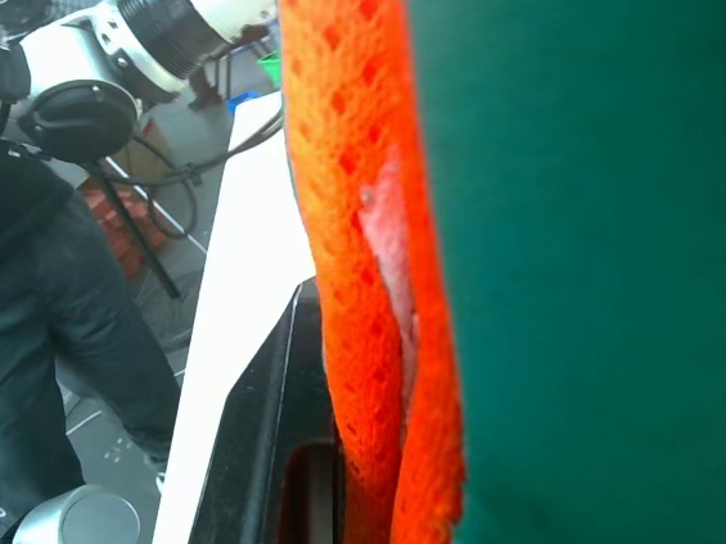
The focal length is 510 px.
From the lens, the surface at (70,252) is about 68.2 centimetres away.
Between the surface at (95,137) and the surface at (718,7), the one more in the foreground is the surface at (718,7).
The distance between the lens and the surface at (54,107) is 27.6 centimetres.
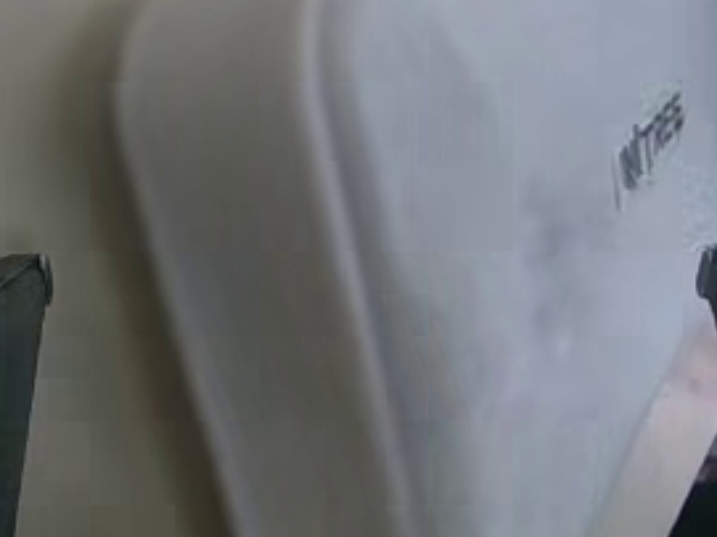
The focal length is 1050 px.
From the lens, the surface at (416,252) is about 9.3 centimetres away.
Between the surface at (649,197) and the surface at (308,194), the one more in the foreground is the surface at (308,194).
The distance between the lens and the surface at (350,300) is 9.0 centimetres.
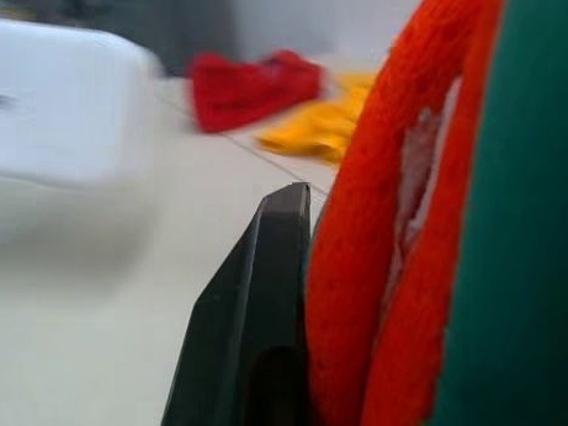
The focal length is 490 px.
From the lens, the surface at (508,160) is about 5.6 centimetres away.
The distance between the lens and the surface at (330,294) is 6.1 centimetres.
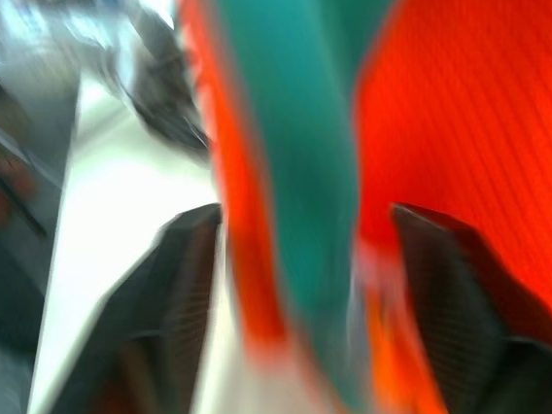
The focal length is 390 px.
From the lens, the surface at (493,290) is about 6.3 centimetres away.
The distance between the lens and the surface at (482,408) is 6.3 centimetres.
